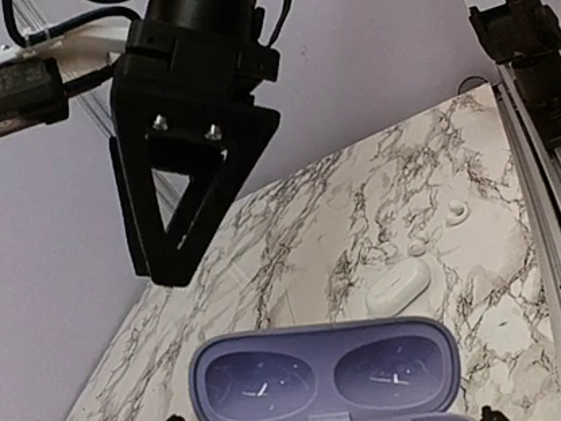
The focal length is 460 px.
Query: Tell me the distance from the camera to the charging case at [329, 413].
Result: About 99 mm.
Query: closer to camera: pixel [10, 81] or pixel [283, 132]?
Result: It looks like pixel [10, 81] is nearer.
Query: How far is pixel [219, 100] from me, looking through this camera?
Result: It's roughly 174 mm from the lens.
